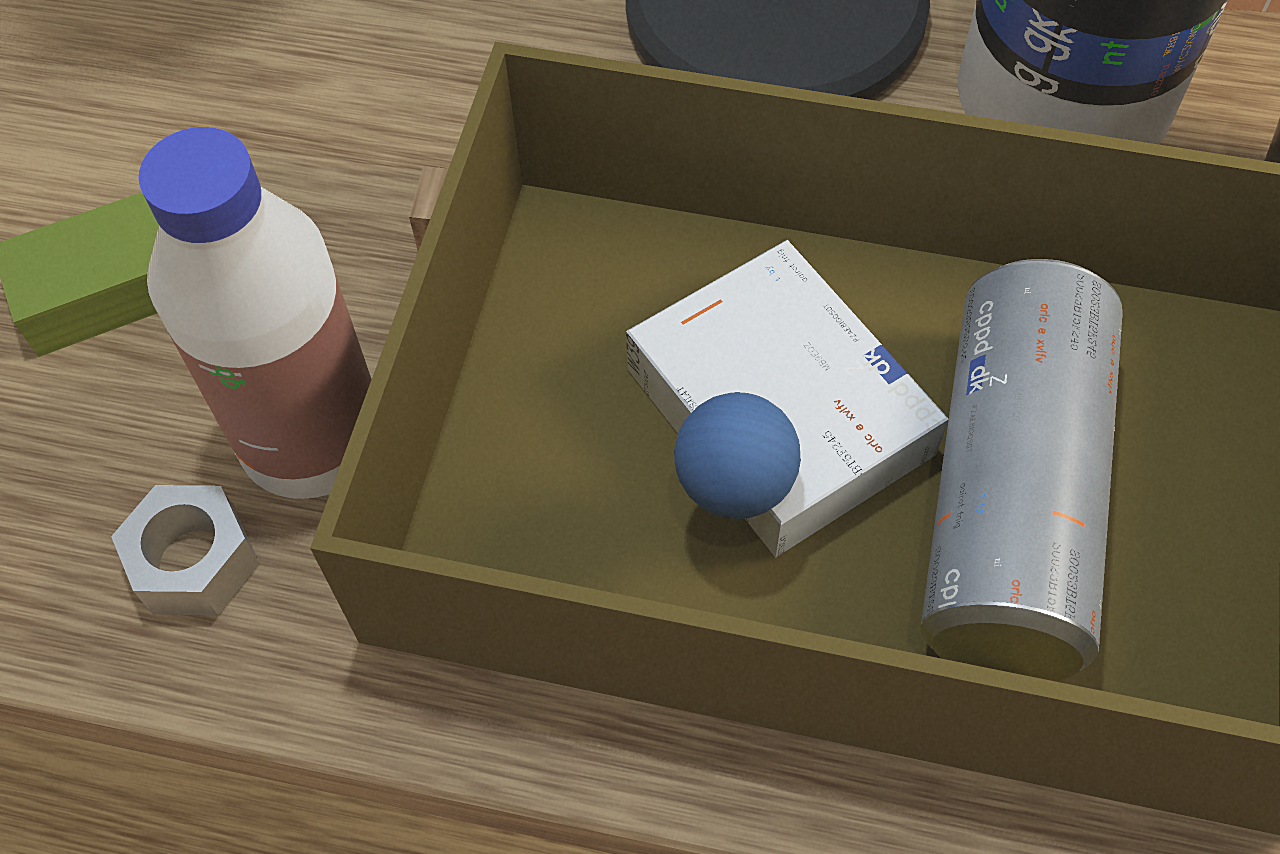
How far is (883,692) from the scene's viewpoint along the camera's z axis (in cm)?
41.1

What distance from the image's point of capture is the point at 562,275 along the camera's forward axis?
1.790 feet

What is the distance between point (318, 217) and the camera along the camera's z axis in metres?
0.565

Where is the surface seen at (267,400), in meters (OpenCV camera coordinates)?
(-0.115, -0.008, 0.446)

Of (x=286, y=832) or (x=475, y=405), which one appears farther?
(x=286, y=832)

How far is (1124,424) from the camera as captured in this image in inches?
20.09

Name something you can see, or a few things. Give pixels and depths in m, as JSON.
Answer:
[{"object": "ball", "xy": [737, 455], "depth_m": 0.434}, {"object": "nut", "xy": [168, 524], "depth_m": 0.489}]

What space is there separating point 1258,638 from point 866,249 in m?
0.196

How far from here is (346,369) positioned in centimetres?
46.2

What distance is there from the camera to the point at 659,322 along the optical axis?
19.78 inches

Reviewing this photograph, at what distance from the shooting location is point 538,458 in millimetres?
507

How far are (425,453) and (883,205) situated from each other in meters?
0.190

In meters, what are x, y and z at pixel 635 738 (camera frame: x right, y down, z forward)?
(-0.001, 0.100, 0.460)

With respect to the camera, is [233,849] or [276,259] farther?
[233,849]

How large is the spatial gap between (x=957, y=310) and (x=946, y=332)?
1.1 centimetres

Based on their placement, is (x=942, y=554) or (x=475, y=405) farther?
(x=475, y=405)

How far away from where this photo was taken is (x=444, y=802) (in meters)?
0.458

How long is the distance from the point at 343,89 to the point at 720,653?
0.312 metres
